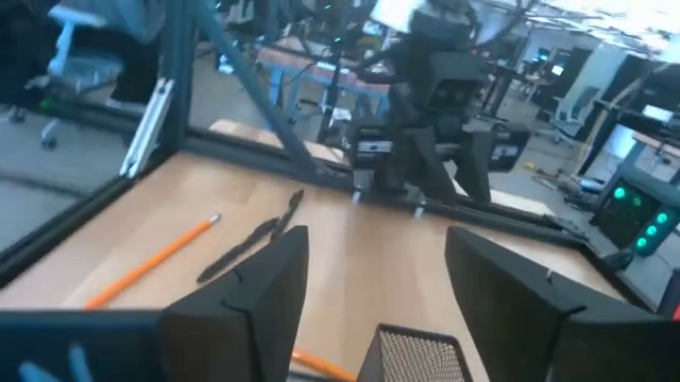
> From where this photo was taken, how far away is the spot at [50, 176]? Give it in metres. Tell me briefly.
0.41 m or so.
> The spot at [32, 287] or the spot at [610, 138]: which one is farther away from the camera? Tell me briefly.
The spot at [610, 138] is deeper.
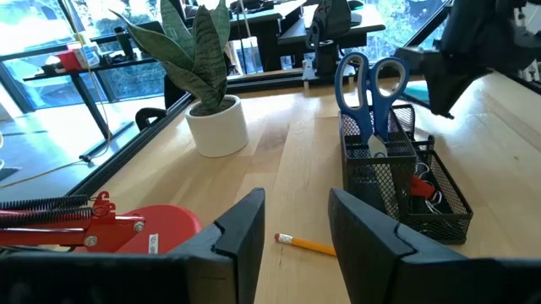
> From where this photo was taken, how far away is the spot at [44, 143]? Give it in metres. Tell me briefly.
2.92 m or so.
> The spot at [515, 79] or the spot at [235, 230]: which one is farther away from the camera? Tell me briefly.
The spot at [515, 79] is deeper.
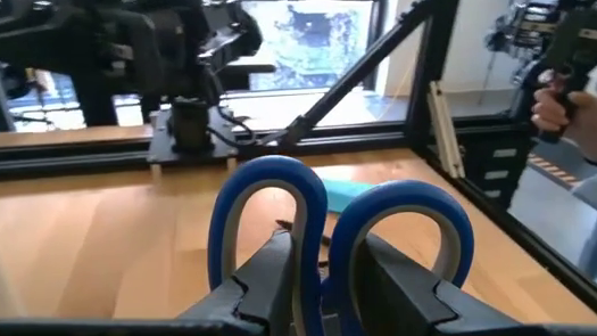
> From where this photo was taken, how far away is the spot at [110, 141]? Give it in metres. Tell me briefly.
0.56 m or so.
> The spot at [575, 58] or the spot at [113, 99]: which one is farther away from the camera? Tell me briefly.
The spot at [113, 99] is deeper.
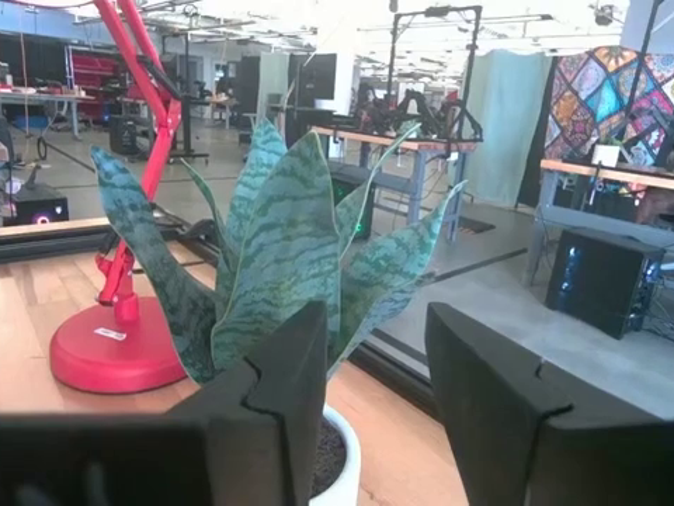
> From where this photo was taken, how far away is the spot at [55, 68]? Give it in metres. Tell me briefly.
4.31 m or so.
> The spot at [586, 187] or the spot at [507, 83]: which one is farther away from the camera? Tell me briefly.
The spot at [507, 83] is deeper.
